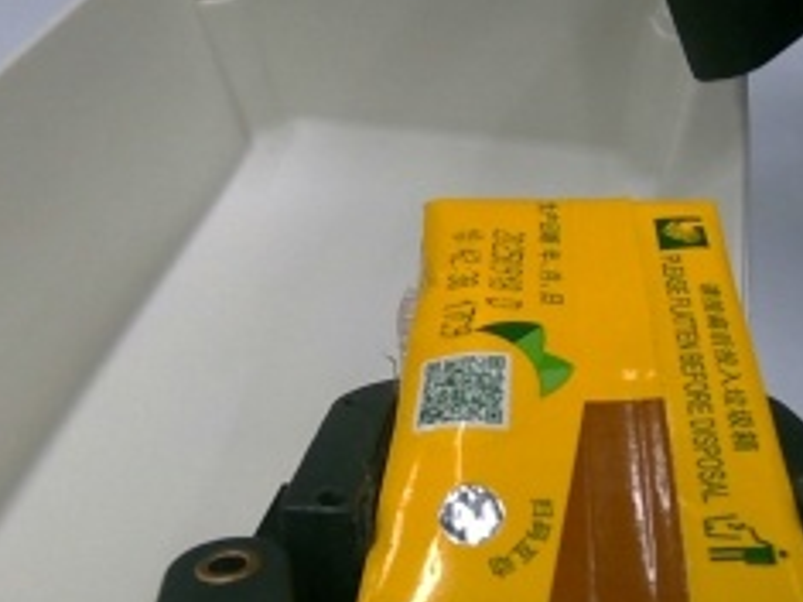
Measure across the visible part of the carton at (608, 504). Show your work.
Actual size ≈ 3.5 cm
Edges: (380, 504), (791, 504)
Size in pixels = 791 - 380 = 411 px
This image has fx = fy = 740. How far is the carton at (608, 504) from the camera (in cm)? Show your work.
Distance from the camera = focal length × actual size / size in pixels = 740 × 3.5 / 411 = 6.3 cm
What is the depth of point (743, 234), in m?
0.223
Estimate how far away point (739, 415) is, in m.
0.069
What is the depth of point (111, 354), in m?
0.236
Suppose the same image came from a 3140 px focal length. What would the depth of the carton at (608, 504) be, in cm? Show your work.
Distance from the camera = focal length × actual size / size in pixels = 3140 × 3.5 / 411 = 26.7 cm
